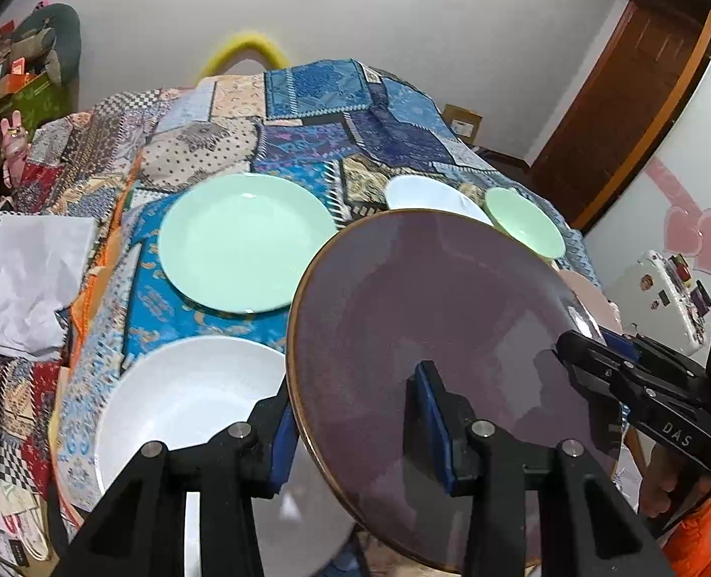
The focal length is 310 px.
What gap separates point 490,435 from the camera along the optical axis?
7.0 cm

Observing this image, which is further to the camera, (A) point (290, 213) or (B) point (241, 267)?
(A) point (290, 213)

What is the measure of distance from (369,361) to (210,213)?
0.271m

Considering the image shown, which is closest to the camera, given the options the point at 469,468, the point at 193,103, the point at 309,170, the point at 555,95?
the point at 469,468

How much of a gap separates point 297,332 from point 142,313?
0.201m

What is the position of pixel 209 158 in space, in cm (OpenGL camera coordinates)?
(-26.6, 23.6, -48.0)

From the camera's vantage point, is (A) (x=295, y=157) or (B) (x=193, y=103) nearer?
(A) (x=295, y=157)

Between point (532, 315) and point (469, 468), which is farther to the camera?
point (532, 315)

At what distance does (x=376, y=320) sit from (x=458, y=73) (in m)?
1.896

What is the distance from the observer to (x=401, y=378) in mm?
121

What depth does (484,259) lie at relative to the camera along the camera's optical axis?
0.169 meters

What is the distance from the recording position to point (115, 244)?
1.164 ft

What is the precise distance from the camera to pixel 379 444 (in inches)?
3.94

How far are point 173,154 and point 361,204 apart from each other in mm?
378

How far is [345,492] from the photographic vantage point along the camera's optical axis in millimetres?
82

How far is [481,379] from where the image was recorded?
0.135 m

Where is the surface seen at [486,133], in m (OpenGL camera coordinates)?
(0.922, 1.104, -1.845)

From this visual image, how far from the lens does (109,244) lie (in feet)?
1.175

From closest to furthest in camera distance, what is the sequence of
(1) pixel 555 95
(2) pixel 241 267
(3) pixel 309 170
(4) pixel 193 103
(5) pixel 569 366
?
(5) pixel 569 366
(2) pixel 241 267
(3) pixel 309 170
(4) pixel 193 103
(1) pixel 555 95

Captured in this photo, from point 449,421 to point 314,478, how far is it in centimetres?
15.5

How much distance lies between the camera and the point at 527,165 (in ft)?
6.889

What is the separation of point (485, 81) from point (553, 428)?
2037mm

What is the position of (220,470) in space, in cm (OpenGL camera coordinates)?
(-3.3, -4.4, -6.0)
